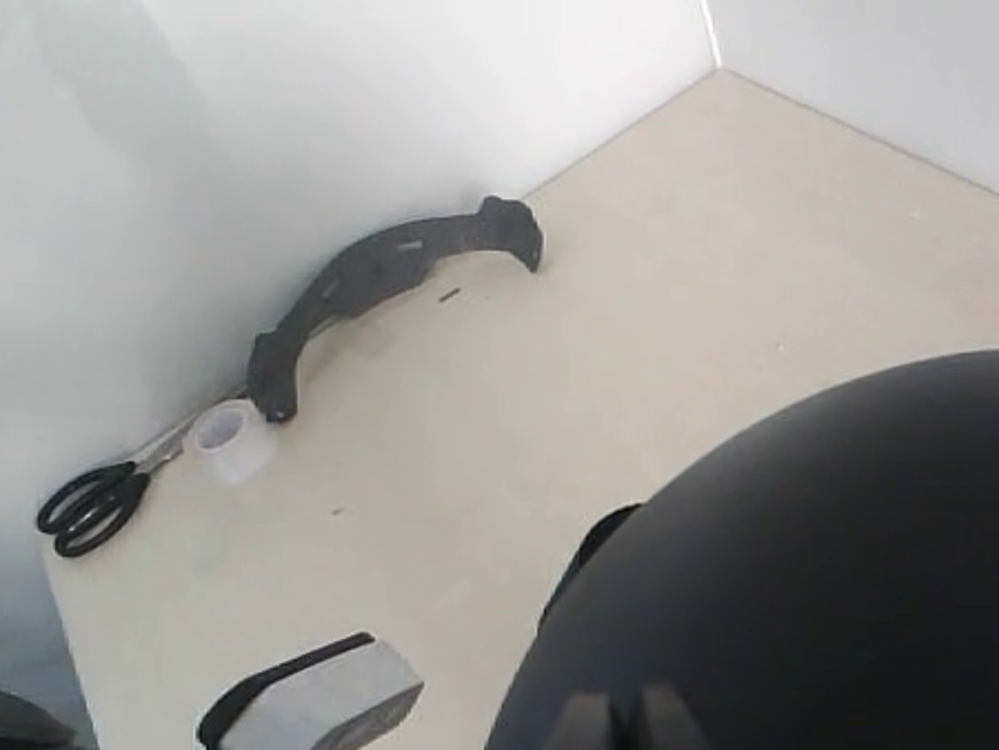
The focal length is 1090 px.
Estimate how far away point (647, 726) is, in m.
0.106
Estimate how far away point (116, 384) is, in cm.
78.6
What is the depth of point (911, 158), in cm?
74.9
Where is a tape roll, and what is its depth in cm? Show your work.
Location: (227, 440)
Edges: (206, 464), (260, 415)
Apparent span = √((260 - 206)² + (464 - 415)²) = 73 px
Real span ≈ 4.9 cm
Depth = focal length · real span / apparent span = 1090 · 4.9 / 73 = 73.2 cm
